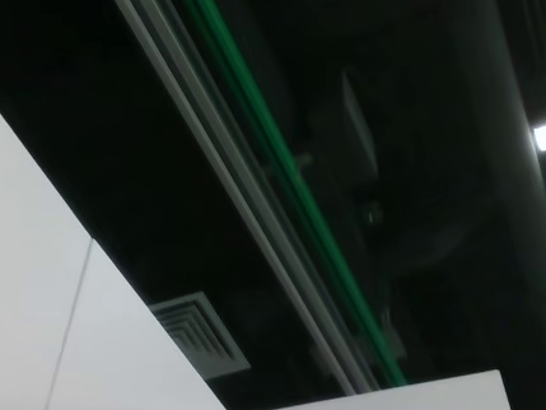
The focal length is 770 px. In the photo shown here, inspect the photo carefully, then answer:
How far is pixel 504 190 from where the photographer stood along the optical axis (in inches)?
133.00

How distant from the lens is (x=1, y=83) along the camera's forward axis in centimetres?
265.4

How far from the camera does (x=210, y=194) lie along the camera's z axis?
3.031m

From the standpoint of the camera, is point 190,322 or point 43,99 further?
point 190,322

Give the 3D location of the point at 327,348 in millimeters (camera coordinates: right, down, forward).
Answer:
(240, 631, 3461)

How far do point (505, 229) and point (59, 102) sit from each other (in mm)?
2037

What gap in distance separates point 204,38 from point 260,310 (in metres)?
1.332

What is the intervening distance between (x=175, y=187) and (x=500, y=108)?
1321 mm

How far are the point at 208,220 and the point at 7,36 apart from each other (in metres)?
1.051

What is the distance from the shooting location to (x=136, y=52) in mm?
2615

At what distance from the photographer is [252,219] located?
119.52 inches

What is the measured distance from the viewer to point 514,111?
3.097 meters

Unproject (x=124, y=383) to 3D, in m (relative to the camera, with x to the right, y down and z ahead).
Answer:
(-0.172, 0.207, 0.907)

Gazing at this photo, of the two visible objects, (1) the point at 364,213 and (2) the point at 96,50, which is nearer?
(2) the point at 96,50

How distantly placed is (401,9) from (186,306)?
1571 mm

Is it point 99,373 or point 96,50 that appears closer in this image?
point 99,373

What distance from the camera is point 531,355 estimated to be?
4166 mm

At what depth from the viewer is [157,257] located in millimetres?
3233

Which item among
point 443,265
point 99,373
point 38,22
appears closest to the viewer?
point 99,373

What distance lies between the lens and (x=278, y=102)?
299.0 centimetres

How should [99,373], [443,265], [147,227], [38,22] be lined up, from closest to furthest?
1. [99,373]
2. [38,22]
3. [147,227]
4. [443,265]

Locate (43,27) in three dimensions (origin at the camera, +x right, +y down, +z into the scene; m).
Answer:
(-0.755, -0.587, 2.532)

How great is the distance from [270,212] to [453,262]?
1.079 metres
